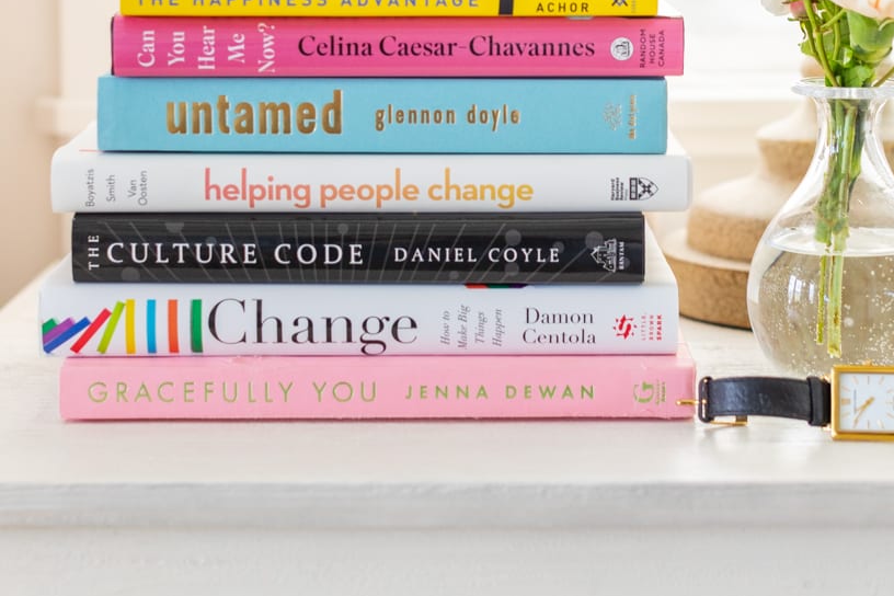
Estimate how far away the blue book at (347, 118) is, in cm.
132.9
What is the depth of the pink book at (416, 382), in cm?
131.6
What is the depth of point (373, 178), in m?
1.322
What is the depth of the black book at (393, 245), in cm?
131.8
